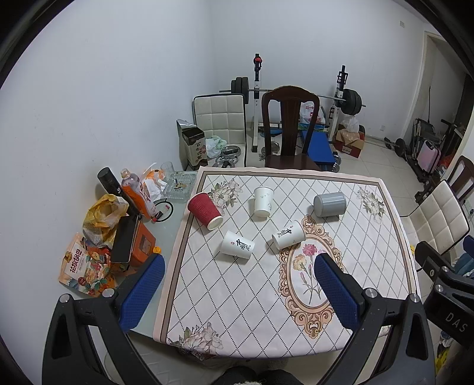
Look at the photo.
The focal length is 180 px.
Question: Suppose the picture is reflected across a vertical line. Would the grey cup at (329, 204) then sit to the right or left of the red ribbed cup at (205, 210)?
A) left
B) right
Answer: A

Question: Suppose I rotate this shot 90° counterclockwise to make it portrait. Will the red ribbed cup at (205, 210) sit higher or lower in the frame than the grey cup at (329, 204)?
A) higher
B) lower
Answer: B

